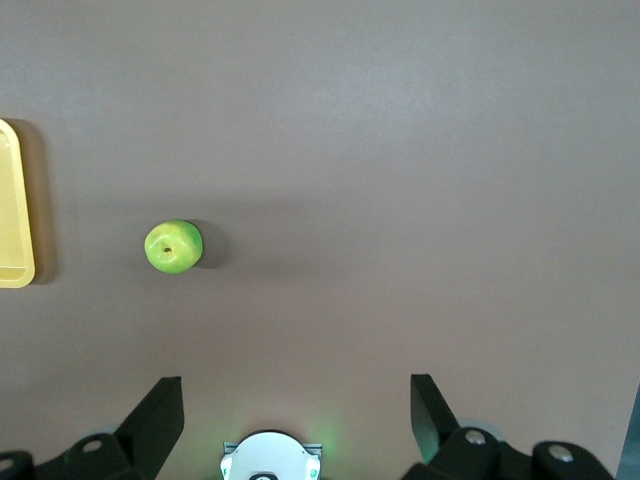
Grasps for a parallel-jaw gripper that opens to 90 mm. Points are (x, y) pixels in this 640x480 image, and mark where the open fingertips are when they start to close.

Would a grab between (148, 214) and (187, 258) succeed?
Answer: No

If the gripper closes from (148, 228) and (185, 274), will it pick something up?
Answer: Yes

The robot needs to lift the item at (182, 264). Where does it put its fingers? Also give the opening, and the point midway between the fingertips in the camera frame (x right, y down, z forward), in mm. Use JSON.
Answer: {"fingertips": [[156, 222], [195, 268]], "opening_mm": 90, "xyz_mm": [-223, 6, 590]}

